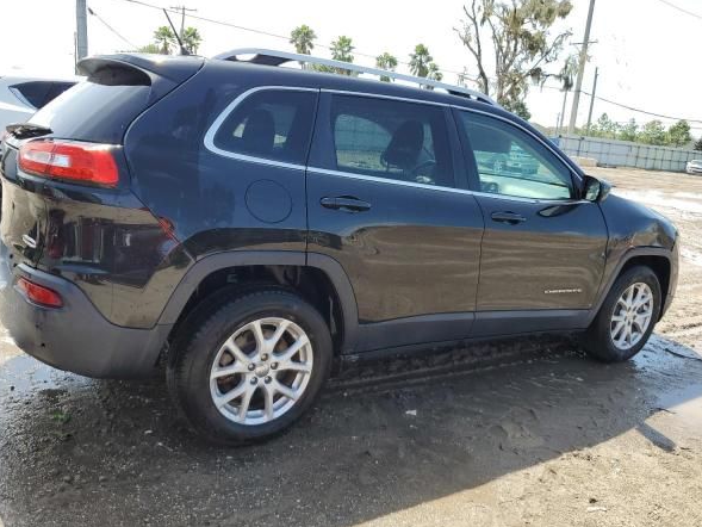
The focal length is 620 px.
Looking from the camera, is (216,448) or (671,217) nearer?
(216,448)

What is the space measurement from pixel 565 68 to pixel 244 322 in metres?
22.0

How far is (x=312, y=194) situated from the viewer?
3007mm

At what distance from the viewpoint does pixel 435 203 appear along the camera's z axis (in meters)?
3.42

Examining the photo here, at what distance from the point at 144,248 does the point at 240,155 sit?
0.61 metres

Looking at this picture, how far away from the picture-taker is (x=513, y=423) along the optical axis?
11.8ft

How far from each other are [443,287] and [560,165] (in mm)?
1311

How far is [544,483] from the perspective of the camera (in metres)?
3.03

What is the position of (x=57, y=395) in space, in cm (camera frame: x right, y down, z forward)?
(-165, 74, 352)

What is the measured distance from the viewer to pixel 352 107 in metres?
3.28

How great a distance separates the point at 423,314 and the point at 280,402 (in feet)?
3.11

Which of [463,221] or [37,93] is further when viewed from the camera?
[37,93]

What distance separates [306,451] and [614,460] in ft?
5.35

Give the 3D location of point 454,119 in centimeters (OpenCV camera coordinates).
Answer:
(61, -84, 363)

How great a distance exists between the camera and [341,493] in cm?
282

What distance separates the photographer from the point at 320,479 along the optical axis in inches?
115

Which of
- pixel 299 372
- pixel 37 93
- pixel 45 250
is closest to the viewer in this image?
pixel 45 250

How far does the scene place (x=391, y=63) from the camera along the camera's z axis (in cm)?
4503

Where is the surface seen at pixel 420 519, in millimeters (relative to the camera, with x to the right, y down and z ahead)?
(300, 1109, 2686)

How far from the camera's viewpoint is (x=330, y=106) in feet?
10.5

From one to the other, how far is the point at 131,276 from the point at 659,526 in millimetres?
2569

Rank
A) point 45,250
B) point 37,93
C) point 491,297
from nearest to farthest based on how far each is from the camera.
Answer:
point 45,250 → point 491,297 → point 37,93
